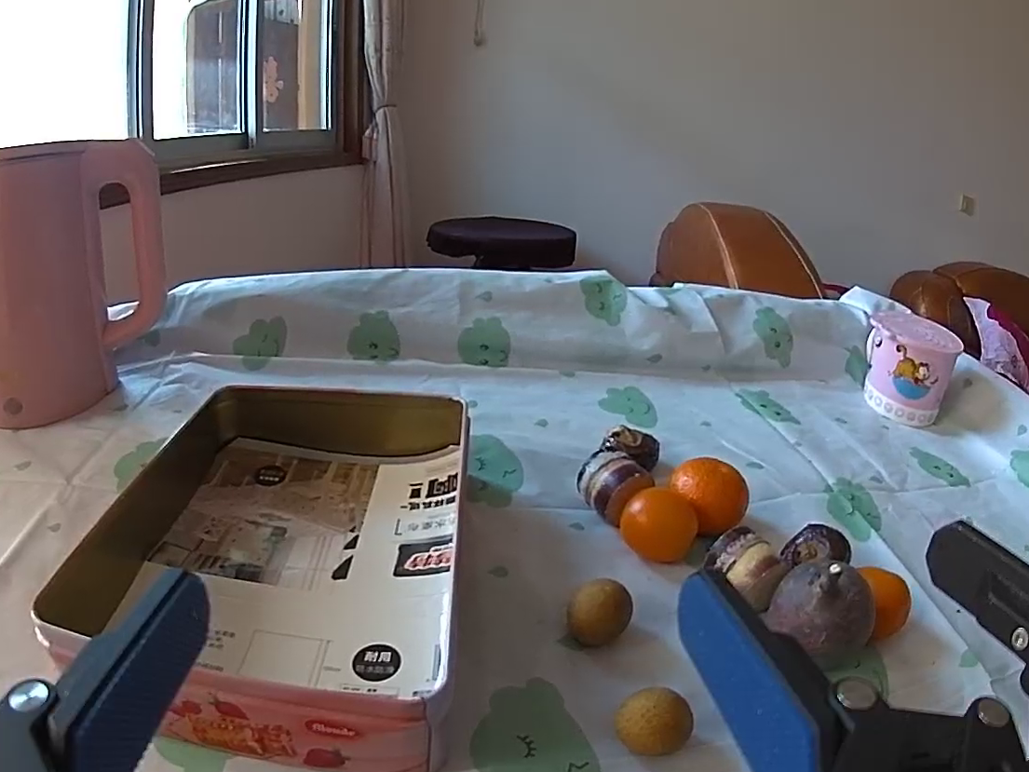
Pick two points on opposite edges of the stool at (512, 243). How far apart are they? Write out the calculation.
Actual span: about 57.4 cm
Edge pixels: (426, 239), (574, 247)
Span in the image = sqrt((574 - 426)^2 + (247 - 239)^2) = 148 px
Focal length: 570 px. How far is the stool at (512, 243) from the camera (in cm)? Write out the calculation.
Depth = focal length * actual span / span in the image = 570 * 57.4 / 148 = 221.1 cm
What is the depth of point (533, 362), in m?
0.474
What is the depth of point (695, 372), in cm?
47.4
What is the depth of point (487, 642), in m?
0.219
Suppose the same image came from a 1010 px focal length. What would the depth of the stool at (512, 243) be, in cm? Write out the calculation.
Depth = focal length * actual span / span in the image = 1010 * 57.4 / 148 = 391.7 cm
